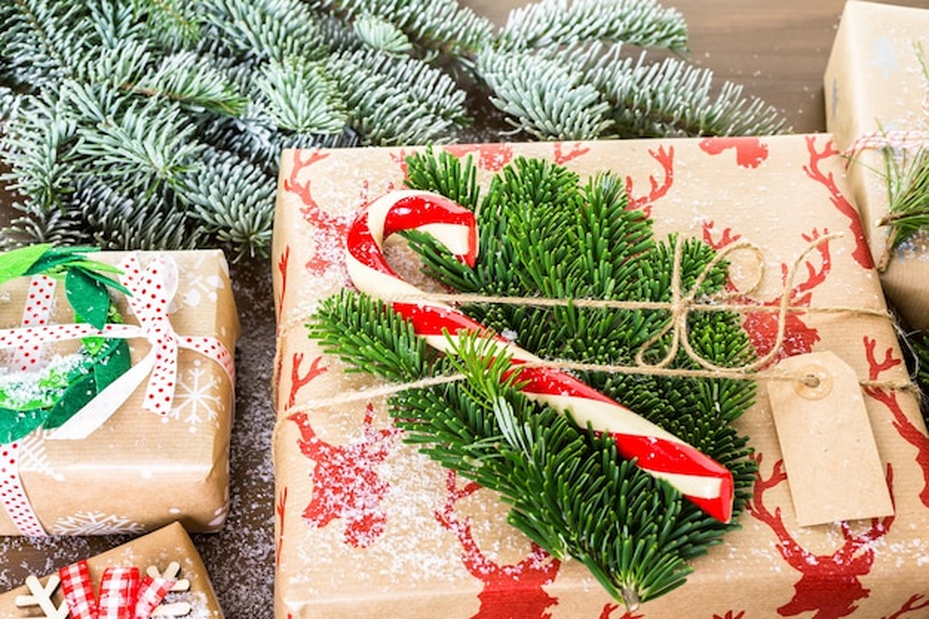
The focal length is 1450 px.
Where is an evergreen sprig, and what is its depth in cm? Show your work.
Position in the image: (540, 437)
Edge pixels: (425, 152), (687, 570)
Apparent size = sqrt((687 - 425)^2 + (570 - 152)^2) = 493 px
Actual size ≈ 18.9 cm
Distance = focal length * actual size / apparent size = 1450 * 18.9 / 493 = 55.6 cm
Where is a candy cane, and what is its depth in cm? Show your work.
Position in the image: (536, 377)
Edge pixels: (358, 217), (729, 514)
Apparent size = sqrt((729 - 358)^2 + (514 - 217)^2) = 475 px
Actual size ≈ 18.0 cm
Distance = focal length * actual size / apparent size = 1450 * 18.0 / 475 = 54.9 cm
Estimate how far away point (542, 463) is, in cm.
52.6
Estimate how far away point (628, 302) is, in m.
0.56
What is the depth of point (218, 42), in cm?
70.6
